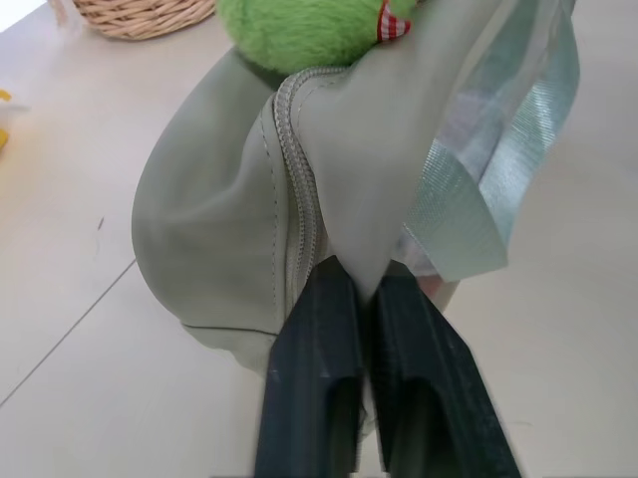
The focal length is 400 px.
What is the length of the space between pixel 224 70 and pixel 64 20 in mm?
404

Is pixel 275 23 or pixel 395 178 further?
pixel 275 23

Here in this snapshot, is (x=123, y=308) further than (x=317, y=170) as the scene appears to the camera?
Yes

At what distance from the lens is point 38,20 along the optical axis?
1.475ft

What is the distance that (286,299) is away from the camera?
12.0cm

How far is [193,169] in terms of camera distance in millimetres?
114

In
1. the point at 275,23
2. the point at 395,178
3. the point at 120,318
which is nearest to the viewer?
the point at 395,178

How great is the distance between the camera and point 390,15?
0.099 m

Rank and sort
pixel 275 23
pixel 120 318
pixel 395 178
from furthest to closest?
pixel 120 318 > pixel 275 23 > pixel 395 178

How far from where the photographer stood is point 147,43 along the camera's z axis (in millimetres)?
390

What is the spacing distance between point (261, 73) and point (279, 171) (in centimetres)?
4.3

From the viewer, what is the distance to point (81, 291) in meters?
0.248

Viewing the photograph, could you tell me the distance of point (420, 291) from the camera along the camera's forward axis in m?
0.073

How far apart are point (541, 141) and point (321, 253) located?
10.2 cm

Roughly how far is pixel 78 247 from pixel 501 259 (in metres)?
0.265

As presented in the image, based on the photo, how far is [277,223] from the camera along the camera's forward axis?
105 mm

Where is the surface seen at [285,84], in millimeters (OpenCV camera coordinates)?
(-9, -41, 102)

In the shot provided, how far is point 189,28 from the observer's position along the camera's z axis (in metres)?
0.393

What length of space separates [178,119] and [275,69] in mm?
35

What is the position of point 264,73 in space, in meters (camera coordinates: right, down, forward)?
(-0.017, -0.052, 0.121)

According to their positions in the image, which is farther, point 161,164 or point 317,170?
point 161,164

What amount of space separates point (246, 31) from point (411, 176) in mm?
69

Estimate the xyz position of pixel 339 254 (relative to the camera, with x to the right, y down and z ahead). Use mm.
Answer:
(4, 3, 85)
